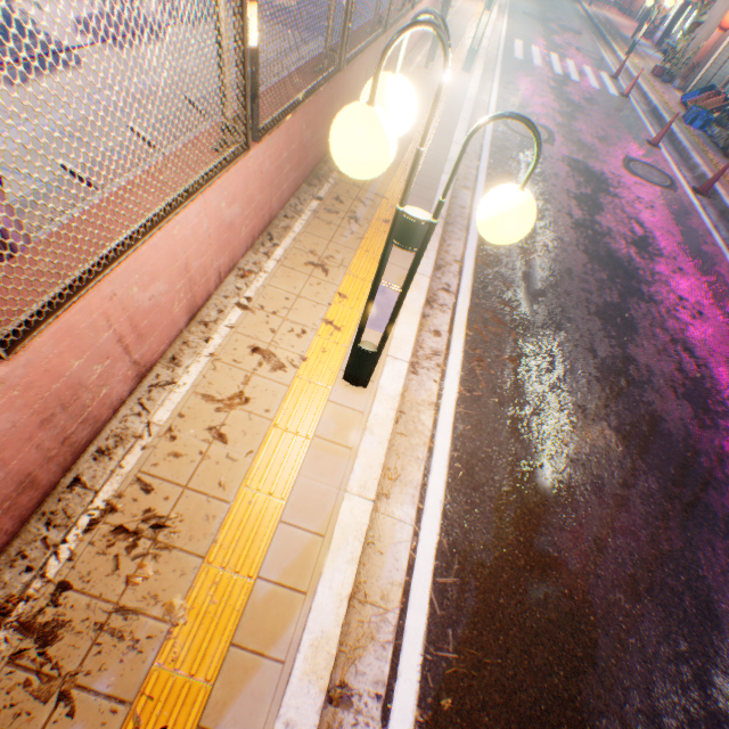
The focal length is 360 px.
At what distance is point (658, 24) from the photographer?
2352cm

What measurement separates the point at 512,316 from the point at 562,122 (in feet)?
28.6

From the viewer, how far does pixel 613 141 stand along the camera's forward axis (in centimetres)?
995

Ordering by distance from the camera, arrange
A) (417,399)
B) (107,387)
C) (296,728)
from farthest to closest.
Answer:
(417,399)
(107,387)
(296,728)

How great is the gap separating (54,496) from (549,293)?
5640 mm

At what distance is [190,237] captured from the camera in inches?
108

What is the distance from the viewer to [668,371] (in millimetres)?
4688

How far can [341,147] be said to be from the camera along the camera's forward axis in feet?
4.76

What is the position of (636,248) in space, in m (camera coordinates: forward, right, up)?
(6.51, 4.85, 2.07)

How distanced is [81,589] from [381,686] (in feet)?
6.07

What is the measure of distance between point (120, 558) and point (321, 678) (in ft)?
4.48

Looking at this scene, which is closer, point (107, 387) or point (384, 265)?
point (384, 265)

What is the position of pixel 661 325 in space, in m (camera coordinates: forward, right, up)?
(5.27, 4.29, 0.57)

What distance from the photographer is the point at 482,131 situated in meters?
8.16

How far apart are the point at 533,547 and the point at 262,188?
411cm

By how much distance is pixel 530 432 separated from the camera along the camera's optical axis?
364 cm

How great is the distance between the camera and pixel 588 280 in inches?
218

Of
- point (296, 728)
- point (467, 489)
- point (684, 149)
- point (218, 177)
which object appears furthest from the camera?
point (684, 149)

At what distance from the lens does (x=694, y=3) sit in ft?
69.7

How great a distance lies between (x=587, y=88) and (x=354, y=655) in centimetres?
1773

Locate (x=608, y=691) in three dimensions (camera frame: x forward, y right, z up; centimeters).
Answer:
(251, 168, -225)

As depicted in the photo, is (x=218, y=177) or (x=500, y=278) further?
(x=500, y=278)

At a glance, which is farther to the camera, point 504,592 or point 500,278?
point 500,278
